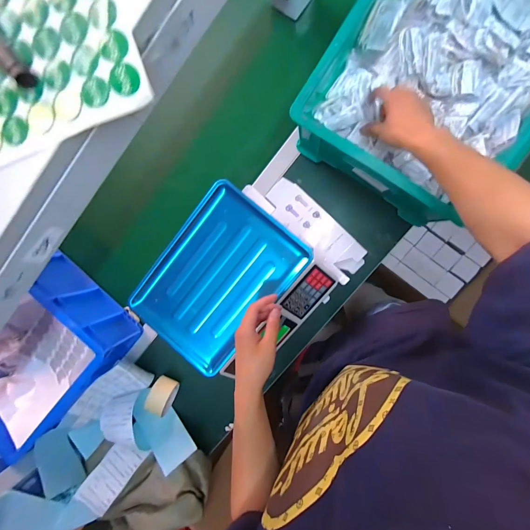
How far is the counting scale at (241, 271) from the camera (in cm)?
59.8
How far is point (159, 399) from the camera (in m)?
0.638
